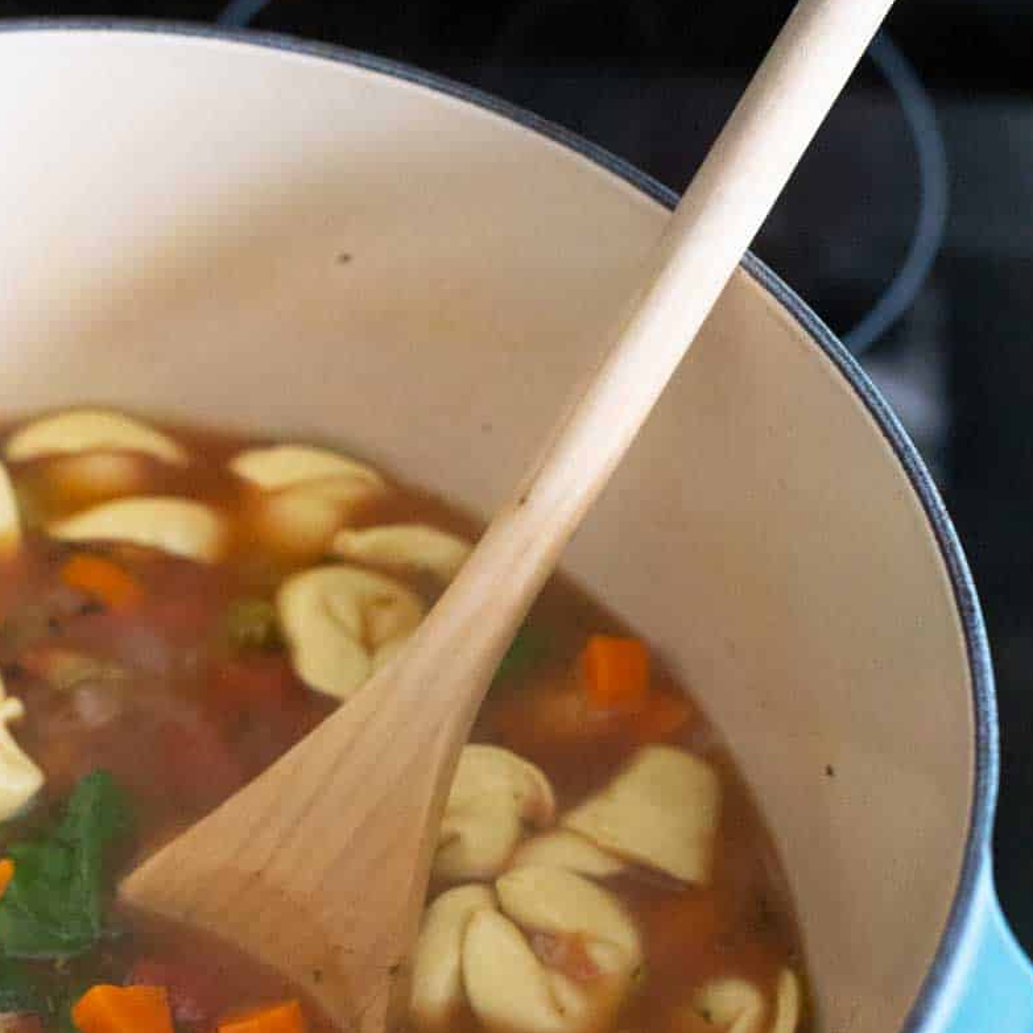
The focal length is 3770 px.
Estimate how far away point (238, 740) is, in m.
0.553
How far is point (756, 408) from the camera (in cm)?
51.3
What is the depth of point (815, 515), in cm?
51.0
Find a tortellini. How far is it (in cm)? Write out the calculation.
Position in the image: (527, 958)
Edges: (413, 967), (643, 947)
Apparent span = sqrt((643 - 413)^2 + (967 - 947)^2) = 231 px
Real span ≈ 3.2 cm
Depth = focal length * real span / apparent span = 3770 * 3.2 / 231 = 52.2 cm
